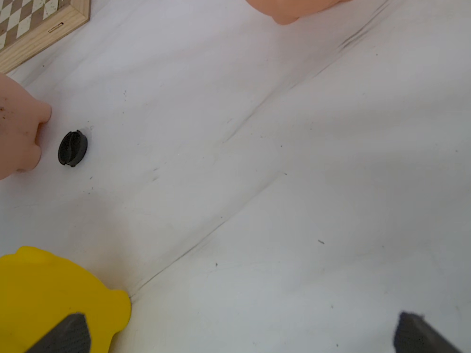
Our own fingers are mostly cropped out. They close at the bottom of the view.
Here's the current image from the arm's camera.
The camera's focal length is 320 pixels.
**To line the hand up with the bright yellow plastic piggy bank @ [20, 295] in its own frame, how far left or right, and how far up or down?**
12.5 centimetres left / 5.9 centimetres down

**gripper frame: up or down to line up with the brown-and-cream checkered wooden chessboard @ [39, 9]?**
up

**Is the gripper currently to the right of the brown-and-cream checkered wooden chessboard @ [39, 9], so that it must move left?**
yes

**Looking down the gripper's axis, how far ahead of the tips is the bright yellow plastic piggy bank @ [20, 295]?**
6.4 centimetres

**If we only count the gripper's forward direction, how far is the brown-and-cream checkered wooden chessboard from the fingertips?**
36.7 centimetres

